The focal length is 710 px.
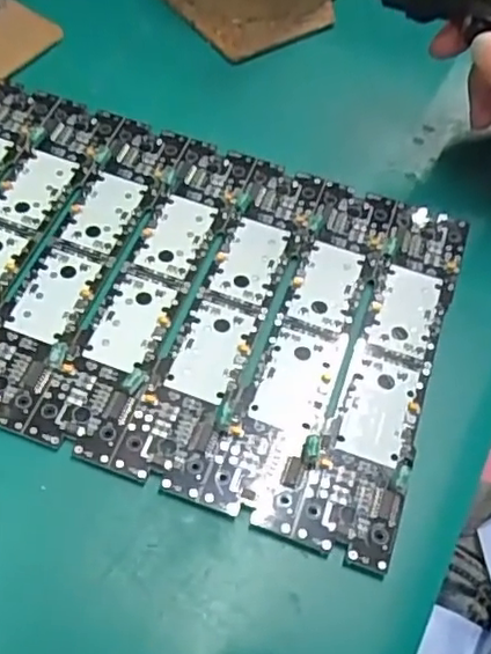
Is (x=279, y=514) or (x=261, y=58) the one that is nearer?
(x=279, y=514)

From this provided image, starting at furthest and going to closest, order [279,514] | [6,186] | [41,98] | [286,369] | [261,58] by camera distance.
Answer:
[261,58], [41,98], [6,186], [286,369], [279,514]

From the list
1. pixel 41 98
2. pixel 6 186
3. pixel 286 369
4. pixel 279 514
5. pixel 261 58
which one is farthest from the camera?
pixel 261 58

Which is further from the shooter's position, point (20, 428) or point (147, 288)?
point (147, 288)

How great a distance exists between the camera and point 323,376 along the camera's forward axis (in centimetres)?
23.9

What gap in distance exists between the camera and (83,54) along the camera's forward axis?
328mm

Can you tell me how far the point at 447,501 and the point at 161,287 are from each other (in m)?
0.118

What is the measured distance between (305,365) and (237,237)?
0.193 feet

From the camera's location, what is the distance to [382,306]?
0.849ft

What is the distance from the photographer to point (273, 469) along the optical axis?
0.217m

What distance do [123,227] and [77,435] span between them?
0.087m

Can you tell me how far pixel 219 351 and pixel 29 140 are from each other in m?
0.120

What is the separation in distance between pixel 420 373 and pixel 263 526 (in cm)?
7.7

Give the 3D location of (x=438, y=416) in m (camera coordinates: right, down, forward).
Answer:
(0.062, 0.029, 0.234)

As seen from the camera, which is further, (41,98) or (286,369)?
(41,98)

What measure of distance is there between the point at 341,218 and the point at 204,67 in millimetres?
110

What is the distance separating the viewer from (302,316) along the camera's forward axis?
0.826 feet

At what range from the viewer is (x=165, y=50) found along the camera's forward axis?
34.0 centimetres

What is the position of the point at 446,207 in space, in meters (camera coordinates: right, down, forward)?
(0.078, -0.046, 0.295)

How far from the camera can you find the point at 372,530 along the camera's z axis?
0.209 meters

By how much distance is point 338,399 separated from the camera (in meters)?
0.234

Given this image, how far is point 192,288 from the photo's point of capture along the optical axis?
0.253 metres

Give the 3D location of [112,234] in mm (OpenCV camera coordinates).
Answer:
(-49, -34, 262)
